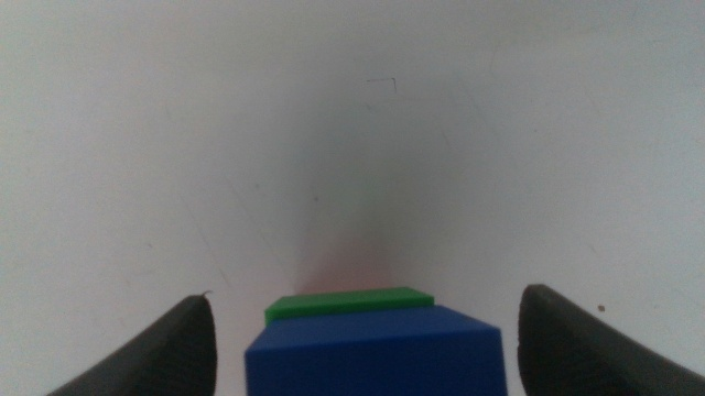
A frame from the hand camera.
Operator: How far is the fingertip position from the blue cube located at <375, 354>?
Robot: 0.018 m.
